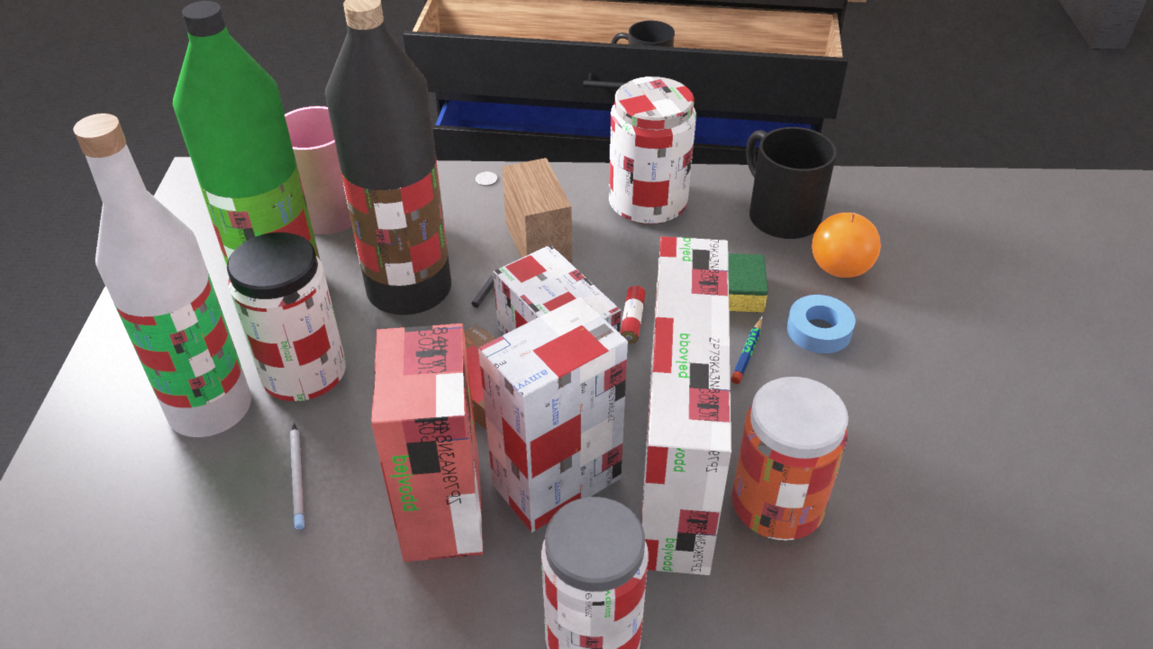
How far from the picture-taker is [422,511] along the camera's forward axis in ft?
2.443

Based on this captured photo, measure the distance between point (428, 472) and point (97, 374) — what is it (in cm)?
41.6

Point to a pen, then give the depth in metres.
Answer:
(296, 479), 0.839 metres

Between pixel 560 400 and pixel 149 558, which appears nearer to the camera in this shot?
pixel 560 400

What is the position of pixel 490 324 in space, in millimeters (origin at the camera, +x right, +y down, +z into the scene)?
(-85, 0, 983)

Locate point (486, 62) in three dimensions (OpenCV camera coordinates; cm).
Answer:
(-15.7, -45.7, 172.9)

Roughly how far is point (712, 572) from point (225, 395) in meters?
0.443

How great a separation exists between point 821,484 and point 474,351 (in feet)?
1.107

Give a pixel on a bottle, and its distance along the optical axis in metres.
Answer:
[162,292], 0.764 metres

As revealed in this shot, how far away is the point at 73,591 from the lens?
0.773m

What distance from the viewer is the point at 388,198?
89.0cm

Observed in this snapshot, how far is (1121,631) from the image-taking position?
74.7 centimetres

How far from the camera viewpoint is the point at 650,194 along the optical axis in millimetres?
1057

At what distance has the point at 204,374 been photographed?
836 mm

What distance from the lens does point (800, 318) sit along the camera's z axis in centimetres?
96.0

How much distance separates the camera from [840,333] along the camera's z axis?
945 mm

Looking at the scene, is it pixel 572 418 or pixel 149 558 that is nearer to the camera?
pixel 572 418

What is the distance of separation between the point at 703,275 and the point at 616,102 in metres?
0.299

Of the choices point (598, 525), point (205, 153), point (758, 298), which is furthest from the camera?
point (758, 298)
